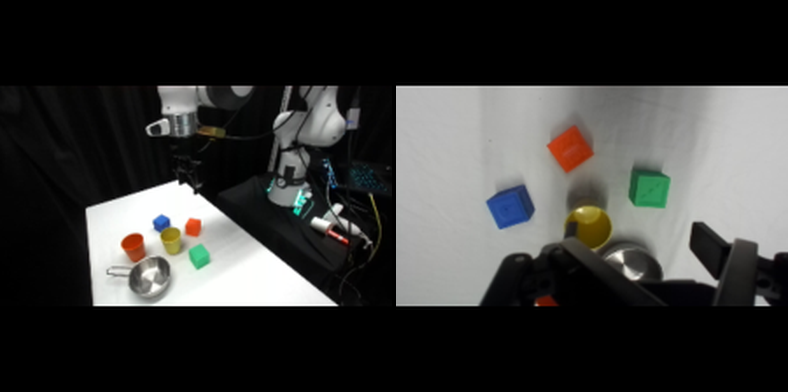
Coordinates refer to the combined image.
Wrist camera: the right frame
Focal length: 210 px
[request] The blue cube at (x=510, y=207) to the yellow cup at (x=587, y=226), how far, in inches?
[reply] about 6 in
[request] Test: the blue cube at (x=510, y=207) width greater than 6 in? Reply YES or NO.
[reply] NO
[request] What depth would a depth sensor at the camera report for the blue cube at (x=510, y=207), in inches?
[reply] about 14 in
